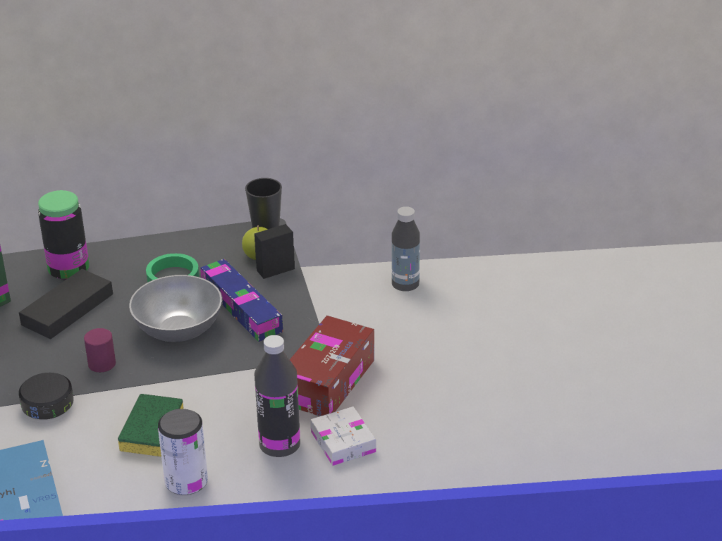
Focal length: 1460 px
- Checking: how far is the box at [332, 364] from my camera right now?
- 2.35 m
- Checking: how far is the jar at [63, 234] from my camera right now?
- 2.60 m
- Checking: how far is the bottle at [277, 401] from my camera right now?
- 2.20 m
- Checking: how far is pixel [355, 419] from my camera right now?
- 2.30 m
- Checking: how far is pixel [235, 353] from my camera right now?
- 2.48 m
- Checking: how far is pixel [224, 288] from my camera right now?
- 2.57 m
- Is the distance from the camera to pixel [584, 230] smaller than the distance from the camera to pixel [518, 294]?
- No
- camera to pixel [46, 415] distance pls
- 2.34 m
